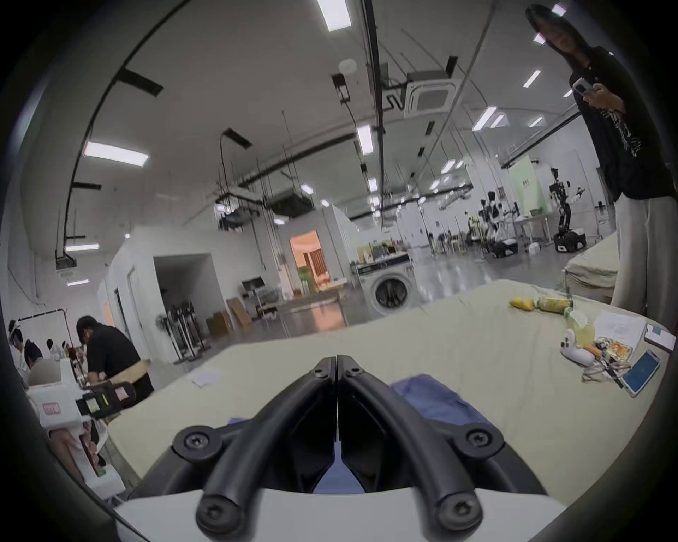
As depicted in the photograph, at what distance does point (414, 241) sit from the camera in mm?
7778

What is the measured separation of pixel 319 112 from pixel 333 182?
446.3cm

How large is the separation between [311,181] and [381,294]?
8364 mm

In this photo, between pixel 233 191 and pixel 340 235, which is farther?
pixel 340 235

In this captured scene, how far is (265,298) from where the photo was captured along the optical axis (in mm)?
6453

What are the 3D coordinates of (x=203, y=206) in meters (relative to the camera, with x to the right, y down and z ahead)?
(-5.869, -2.797, 7.079)

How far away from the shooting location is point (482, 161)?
5098mm

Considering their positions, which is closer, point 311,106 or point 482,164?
point 311,106

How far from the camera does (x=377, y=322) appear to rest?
1084 millimetres

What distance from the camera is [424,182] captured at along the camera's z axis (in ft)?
25.71

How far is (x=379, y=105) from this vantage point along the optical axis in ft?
9.73

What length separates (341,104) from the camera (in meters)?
4.51

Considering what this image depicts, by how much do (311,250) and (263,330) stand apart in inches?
162.37

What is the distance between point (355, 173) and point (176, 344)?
948.3 centimetres

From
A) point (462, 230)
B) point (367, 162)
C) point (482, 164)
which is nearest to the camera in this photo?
point (482, 164)

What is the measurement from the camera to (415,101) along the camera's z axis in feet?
8.32

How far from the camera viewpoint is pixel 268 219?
7004mm

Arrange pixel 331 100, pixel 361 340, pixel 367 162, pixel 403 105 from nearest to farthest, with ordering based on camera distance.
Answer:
pixel 361 340 → pixel 403 105 → pixel 331 100 → pixel 367 162

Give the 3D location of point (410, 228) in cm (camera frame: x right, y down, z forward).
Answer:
(293.2, -178.6, 782.1)

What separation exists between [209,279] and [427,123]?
963.1cm

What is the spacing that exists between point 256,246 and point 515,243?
26.362ft

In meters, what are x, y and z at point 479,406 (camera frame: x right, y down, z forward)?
(0.304, 0.293, 0.299)

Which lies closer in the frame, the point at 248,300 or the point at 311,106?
the point at 311,106
